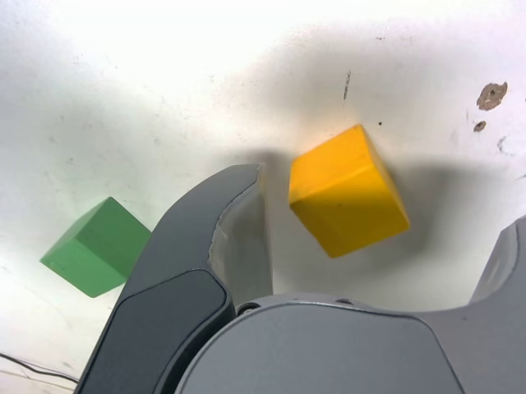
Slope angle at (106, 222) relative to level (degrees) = 88
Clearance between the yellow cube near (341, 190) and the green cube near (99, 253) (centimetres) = 10.9
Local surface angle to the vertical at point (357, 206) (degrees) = 89
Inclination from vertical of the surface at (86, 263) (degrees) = 88
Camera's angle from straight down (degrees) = 36
